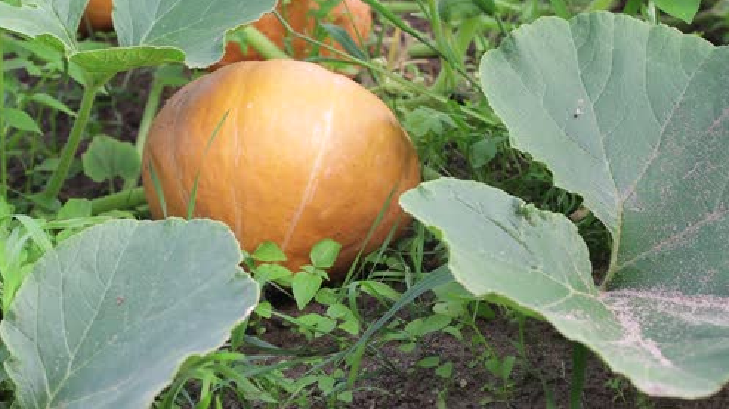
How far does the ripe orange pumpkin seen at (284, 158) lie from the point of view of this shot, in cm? 167.6 centimeters
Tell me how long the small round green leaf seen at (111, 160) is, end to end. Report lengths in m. 0.061 meters
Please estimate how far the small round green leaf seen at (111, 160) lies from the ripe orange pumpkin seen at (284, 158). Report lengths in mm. 297 millimeters
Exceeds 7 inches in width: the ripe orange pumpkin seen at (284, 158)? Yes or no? yes
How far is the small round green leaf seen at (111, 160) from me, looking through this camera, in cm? 190.1 centimeters
